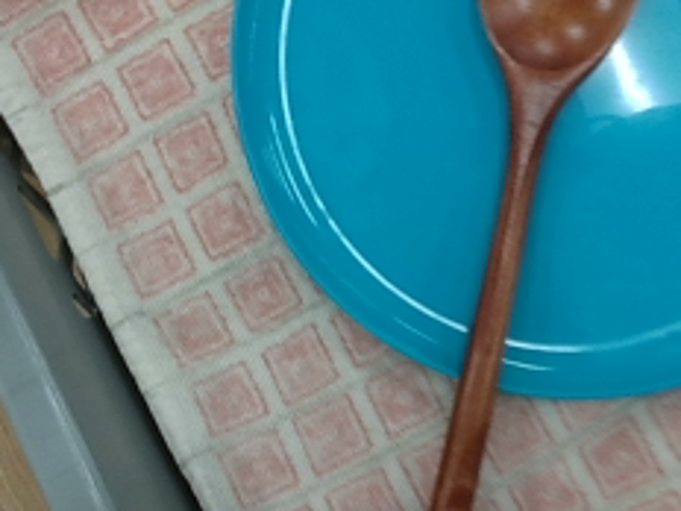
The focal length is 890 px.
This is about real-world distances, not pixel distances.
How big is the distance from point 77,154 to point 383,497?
129 mm

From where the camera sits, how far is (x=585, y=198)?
235mm

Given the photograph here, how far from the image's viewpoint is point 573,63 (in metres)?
0.23

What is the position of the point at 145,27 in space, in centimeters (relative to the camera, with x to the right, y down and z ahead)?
(-5.5, -6.4, 26.1)

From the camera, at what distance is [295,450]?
0.25 metres

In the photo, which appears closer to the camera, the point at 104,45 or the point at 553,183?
the point at 553,183

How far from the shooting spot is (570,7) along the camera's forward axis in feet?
0.73

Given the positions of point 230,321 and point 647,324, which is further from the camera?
point 230,321

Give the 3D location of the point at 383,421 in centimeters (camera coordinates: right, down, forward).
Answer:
(1.2, 4.6, 24.5)

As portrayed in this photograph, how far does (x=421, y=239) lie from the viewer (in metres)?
0.24

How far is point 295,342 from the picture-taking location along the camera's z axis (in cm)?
25.1

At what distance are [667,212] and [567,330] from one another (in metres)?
0.04

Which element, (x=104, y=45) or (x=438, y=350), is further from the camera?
(x=104, y=45)

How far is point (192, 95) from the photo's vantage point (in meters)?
0.26

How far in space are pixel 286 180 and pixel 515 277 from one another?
6.6 cm

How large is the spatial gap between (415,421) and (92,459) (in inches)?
3.30

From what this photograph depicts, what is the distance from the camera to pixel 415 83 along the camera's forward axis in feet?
0.80

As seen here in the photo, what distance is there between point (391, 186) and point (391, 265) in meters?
0.02

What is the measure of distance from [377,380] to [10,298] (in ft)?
0.32

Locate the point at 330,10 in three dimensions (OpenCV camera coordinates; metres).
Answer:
(-0.003, -0.067, 0.247)

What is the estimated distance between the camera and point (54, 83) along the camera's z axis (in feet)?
0.86
